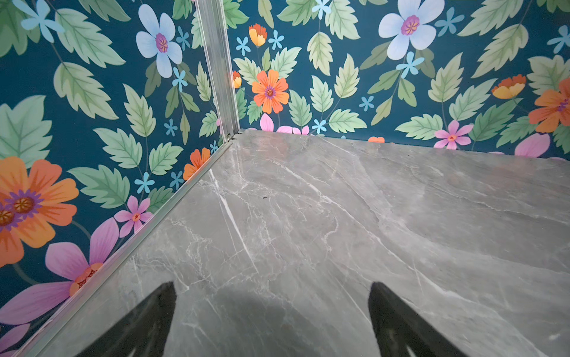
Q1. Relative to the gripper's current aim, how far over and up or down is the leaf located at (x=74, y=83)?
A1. 22.3 cm left, 7.9 cm up

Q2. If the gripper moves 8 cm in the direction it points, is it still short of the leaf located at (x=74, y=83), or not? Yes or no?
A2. yes

